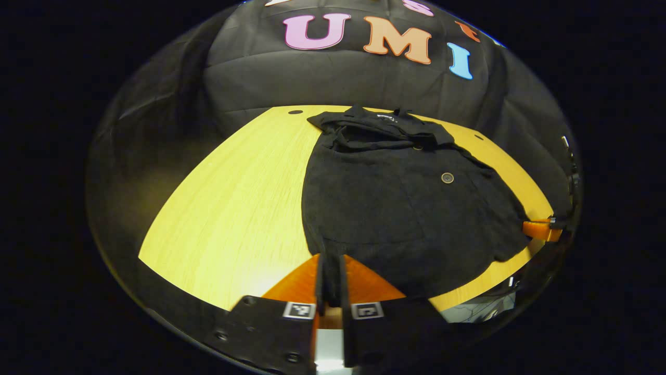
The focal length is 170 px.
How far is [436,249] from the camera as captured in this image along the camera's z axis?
13.6 cm

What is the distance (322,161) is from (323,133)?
12.6cm

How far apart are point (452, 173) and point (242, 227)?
337mm

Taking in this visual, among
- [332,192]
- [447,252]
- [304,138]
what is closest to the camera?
[447,252]

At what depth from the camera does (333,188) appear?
205mm

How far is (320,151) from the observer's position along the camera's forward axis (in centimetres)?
26.6

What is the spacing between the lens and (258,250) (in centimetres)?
13.8

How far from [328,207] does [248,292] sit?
0.130 meters

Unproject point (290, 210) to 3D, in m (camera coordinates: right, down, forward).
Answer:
(-0.048, 0.027, 0.180)

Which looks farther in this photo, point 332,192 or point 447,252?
point 332,192

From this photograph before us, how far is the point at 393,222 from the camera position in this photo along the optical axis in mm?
168

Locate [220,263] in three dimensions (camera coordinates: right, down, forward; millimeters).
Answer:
(-111, 83, 119)

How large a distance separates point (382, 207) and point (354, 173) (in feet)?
0.238

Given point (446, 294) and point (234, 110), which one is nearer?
point (446, 294)

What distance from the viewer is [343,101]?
642mm

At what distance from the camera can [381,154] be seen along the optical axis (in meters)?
0.273

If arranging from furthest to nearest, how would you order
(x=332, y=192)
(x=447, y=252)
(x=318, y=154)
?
(x=318, y=154) → (x=332, y=192) → (x=447, y=252)

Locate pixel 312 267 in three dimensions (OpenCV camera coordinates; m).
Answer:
(-0.015, 0.065, 0.108)

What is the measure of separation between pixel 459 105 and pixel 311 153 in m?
0.805

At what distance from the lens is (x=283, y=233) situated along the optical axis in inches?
6.15

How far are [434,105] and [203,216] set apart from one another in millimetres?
934

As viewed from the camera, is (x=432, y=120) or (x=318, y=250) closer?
(x=318, y=250)

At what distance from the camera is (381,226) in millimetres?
163
